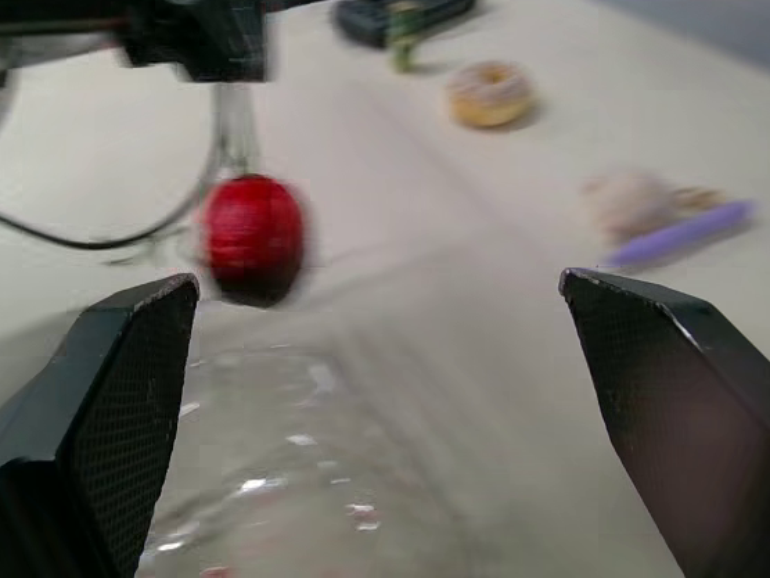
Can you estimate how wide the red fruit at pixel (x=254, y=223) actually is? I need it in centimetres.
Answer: 2.1 centimetres
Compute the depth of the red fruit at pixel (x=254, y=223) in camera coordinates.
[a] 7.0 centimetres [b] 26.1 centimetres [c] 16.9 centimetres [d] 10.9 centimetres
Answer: d
